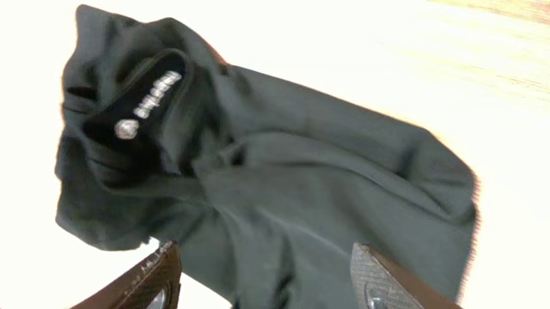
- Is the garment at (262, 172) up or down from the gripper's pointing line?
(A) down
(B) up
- (A) down
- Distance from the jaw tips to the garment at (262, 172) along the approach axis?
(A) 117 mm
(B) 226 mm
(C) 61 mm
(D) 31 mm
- (A) 117 mm
